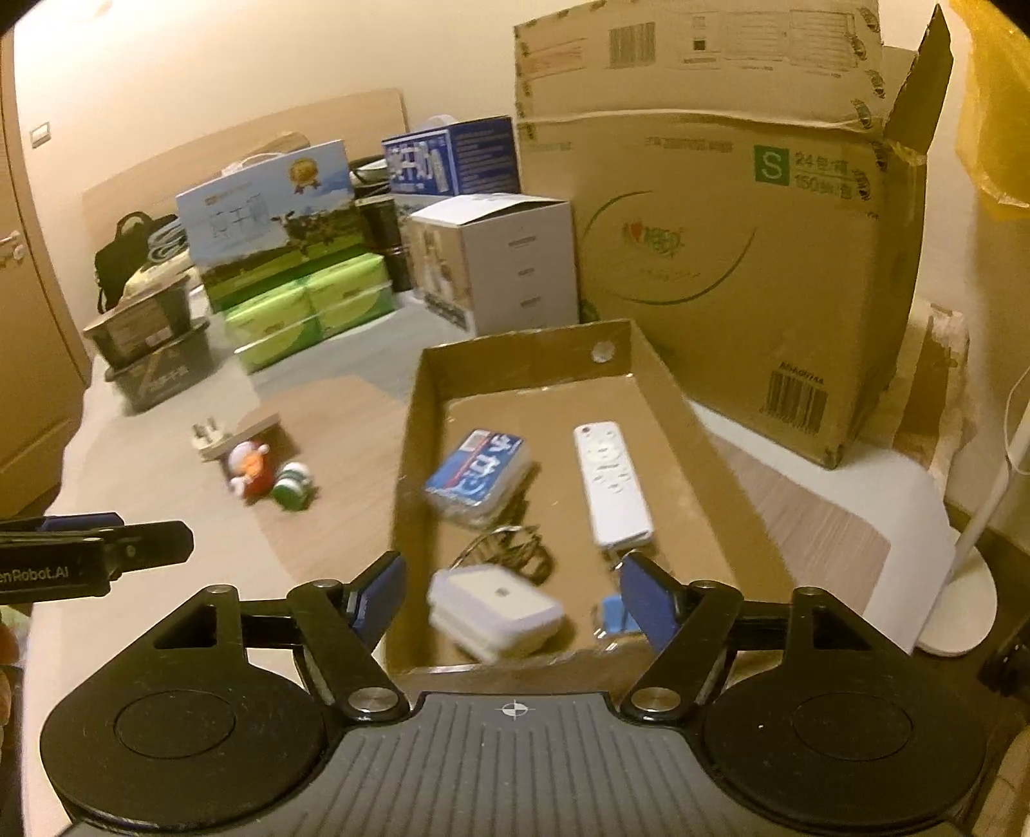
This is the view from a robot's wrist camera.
the depth move for the white rounded case at pixel (493,609) to reach the blue pack, relative to the camera, is farther
The blue pack is the target; the vertical direction the white rounded case at pixel (493,609) needs to travel in the image is up.
For the white remote versus the white rounded case at pixel (493,609) in the camera frame, the vertical direction is up.
